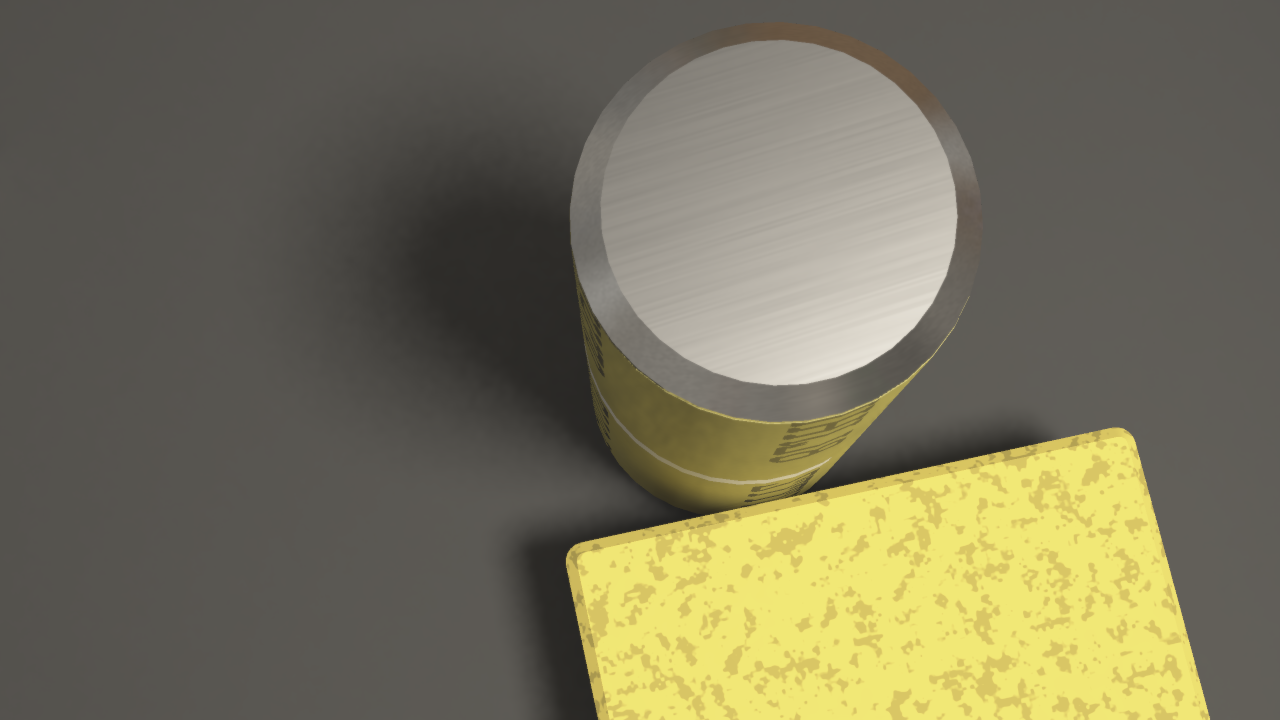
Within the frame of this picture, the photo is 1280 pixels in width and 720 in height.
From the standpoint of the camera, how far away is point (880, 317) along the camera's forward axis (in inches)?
8.59

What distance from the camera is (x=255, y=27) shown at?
1.201 feet

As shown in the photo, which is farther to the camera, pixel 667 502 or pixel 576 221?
pixel 667 502

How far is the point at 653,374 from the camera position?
0.220 metres

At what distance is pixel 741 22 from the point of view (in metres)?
0.367

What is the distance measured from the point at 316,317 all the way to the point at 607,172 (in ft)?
0.484

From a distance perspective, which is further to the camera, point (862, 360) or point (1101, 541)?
point (1101, 541)

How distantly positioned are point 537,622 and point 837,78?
15.5 cm

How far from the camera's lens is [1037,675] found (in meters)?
0.307

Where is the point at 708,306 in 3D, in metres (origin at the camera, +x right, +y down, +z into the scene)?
(0.009, -0.007, 0.218)

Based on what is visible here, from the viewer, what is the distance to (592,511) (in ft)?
1.142

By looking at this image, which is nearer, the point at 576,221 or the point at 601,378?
the point at 576,221

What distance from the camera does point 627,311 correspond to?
0.719 feet

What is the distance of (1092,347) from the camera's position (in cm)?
35.4

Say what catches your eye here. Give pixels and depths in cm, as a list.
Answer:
- can [765,257]: 22.0 cm

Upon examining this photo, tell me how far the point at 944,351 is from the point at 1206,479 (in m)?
0.058

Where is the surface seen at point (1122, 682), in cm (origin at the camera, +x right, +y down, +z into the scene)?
(8.5, 5.6, 30.7)
